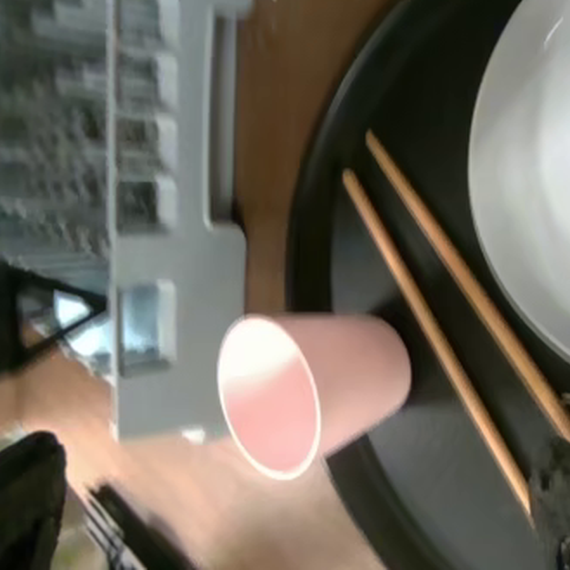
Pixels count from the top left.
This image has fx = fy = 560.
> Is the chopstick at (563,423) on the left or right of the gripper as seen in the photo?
right
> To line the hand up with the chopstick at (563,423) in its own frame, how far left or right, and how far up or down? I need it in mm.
118 to the right; 99 down
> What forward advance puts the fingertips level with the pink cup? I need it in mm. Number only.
139
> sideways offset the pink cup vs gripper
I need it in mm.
7 to the right
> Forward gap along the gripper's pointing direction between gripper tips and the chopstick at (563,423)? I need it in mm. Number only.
124
